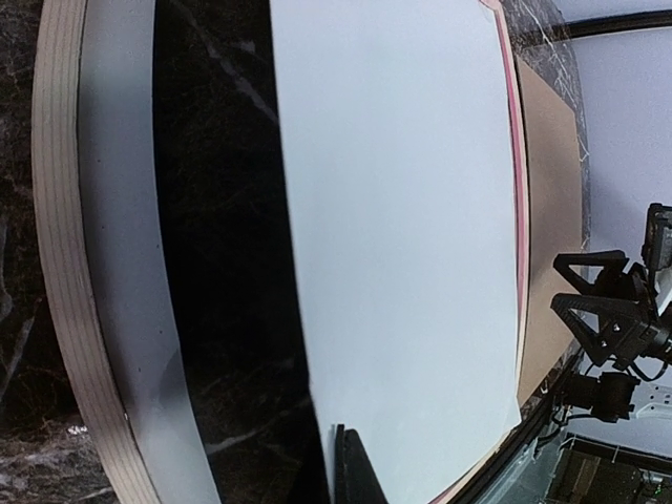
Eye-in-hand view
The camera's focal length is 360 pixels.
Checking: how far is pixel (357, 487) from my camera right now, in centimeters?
6.3 cm
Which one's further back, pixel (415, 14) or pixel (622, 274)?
pixel (622, 274)
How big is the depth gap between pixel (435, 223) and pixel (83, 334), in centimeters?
11.4 cm
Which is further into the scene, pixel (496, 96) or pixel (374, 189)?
pixel (496, 96)
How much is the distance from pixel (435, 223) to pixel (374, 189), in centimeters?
5.4 cm
